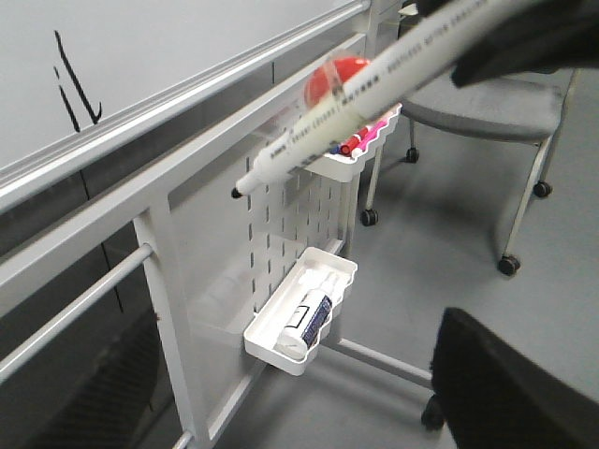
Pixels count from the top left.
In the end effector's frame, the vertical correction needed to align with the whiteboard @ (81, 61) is 5.6 cm up.
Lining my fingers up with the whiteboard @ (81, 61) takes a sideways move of 11.7 cm left.
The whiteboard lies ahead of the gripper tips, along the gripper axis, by 17.2 cm.
